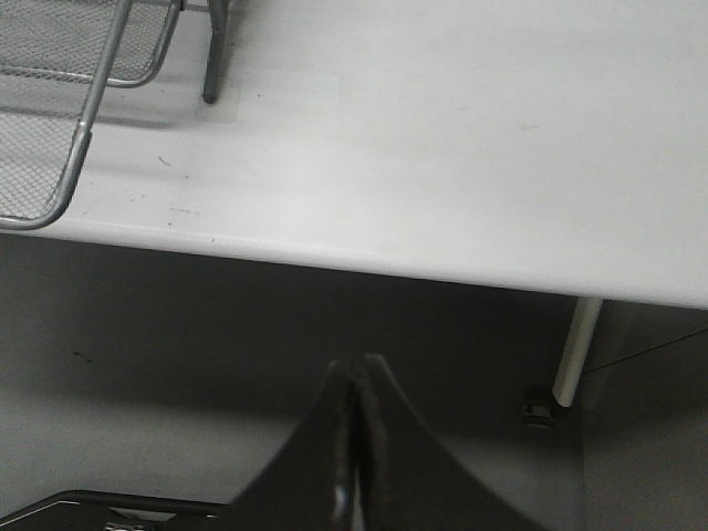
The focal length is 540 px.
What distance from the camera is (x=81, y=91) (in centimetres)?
41.0

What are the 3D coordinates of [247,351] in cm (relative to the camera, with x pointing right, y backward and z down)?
(-20.3, -107.1, 19.3)

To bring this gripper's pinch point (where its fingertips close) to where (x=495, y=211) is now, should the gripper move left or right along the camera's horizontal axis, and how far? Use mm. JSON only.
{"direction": "right", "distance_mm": 100}

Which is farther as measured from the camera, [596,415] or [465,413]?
[465,413]

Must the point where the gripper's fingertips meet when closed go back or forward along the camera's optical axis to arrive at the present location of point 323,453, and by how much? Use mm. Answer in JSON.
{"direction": "back", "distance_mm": 40}

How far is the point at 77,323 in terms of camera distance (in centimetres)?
108.2

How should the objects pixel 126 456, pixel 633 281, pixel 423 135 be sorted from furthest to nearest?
pixel 126 456 → pixel 423 135 → pixel 633 281

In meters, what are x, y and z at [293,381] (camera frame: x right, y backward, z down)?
(-0.110, -1.056, 0.248)

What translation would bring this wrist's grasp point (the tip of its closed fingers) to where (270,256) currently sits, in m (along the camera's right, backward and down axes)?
(-0.059, -0.260, -0.030)

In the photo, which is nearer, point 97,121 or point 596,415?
point 97,121

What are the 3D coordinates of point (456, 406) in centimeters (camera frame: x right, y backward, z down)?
(20.1, -104.2, 29.3)

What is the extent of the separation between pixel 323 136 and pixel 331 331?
727mm

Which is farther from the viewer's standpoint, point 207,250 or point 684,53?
point 684,53

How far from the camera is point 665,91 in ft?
1.434

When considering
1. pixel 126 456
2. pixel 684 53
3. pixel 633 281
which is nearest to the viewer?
pixel 633 281

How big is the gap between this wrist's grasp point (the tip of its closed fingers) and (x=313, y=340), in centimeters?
98.0

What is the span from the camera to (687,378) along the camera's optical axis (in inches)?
24.68

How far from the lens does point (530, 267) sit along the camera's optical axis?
37.7 centimetres

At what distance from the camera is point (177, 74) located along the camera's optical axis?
1.377 ft

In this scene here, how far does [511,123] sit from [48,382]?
3.277 ft

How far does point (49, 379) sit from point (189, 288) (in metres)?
0.306

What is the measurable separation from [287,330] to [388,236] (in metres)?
0.743

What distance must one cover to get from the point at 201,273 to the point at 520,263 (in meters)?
0.854

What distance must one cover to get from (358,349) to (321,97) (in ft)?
2.399

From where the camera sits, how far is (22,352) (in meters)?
1.063

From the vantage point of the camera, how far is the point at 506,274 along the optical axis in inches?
14.75

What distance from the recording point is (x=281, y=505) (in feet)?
0.212
